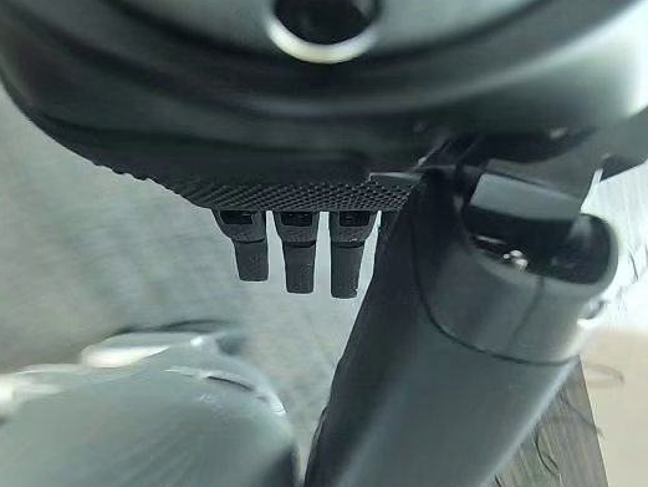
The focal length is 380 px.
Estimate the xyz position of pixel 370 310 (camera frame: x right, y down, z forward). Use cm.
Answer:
(0.9, 1.3, 6.9)

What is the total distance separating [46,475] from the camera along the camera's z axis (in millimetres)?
133

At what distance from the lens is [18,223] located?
50.8 centimetres

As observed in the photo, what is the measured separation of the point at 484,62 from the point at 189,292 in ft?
2.045

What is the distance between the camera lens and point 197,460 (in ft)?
0.388

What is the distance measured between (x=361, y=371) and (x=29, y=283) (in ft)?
1.975

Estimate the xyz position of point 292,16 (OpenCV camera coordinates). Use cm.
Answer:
(-0.3, -2.4, 4.4)

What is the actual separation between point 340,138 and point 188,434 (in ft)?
0.403

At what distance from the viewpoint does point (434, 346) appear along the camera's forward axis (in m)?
0.059

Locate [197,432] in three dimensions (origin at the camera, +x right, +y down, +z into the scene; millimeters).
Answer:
(-46, 68, 131)

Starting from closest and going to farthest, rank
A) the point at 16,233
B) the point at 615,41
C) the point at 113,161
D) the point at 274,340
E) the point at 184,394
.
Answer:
the point at 615,41
the point at 113,161
the point at 184,394
the point at 16,233
the point at 274,340

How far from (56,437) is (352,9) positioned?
0.203m

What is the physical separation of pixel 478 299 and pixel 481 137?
2.2 cm

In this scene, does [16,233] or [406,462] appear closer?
[406,462]

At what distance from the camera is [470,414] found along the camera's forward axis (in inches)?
2.43

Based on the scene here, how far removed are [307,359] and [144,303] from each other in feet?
1.055

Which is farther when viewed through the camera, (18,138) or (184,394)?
(18,138)

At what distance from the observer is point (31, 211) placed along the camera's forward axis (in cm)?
51.6

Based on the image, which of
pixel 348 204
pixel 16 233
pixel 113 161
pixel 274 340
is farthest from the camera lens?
pixel 274 340

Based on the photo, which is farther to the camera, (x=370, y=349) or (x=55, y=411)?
(x=55, y=411)

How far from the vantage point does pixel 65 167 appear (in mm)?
533

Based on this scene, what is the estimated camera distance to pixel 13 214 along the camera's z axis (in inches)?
19.94

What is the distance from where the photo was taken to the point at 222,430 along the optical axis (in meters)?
0.131
